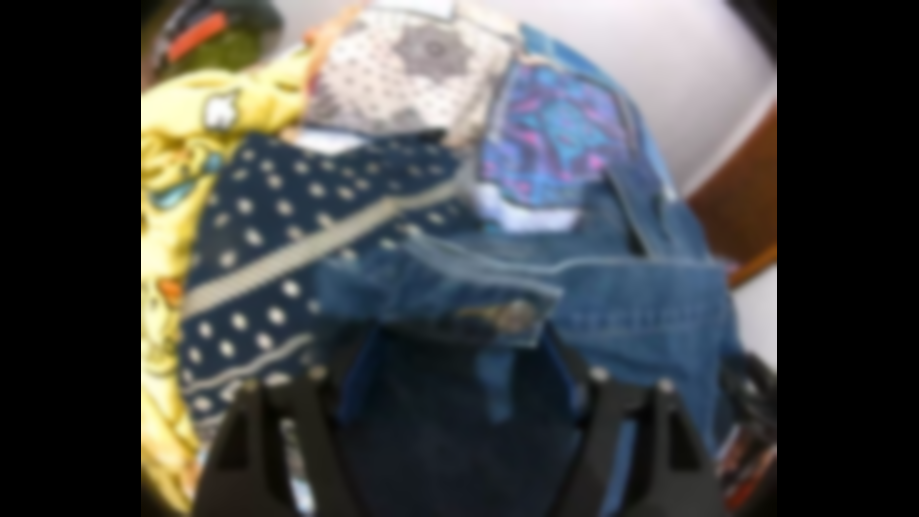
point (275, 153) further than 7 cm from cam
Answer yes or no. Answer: yes
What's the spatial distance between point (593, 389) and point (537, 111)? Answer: 30.8 cm
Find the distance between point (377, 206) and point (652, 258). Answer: 19.5 cm
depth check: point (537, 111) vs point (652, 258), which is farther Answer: point (537, 111)
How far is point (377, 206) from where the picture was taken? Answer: 16.6 cm
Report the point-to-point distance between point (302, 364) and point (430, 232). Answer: 11.7 cm
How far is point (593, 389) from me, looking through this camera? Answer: 6.4 cm
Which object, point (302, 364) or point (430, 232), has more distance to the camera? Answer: point (430, 232)
